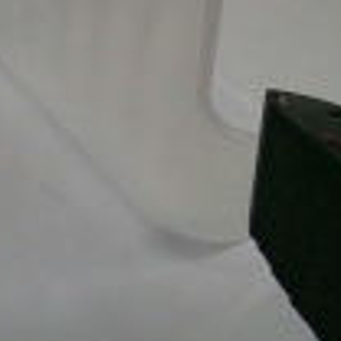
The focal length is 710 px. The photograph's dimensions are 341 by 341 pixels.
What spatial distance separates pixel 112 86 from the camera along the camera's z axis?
17.2cm

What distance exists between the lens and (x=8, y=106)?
0.699 ft

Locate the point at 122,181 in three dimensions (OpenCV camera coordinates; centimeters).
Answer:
(-1.3, 0.3, 19.5)

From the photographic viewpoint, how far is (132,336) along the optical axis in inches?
6.90

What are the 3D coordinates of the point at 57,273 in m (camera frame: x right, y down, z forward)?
(-0.029, 0.026, 0.181)

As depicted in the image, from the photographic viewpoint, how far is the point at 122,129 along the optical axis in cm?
18.0

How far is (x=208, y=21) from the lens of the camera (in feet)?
0.437

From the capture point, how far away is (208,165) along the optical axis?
0.163 m

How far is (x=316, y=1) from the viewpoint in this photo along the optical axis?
0.196 metres

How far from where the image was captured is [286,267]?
101 millimetres

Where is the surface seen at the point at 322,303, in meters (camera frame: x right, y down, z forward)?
(0.017, 0.016, 0.094)

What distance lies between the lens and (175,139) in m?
0.164
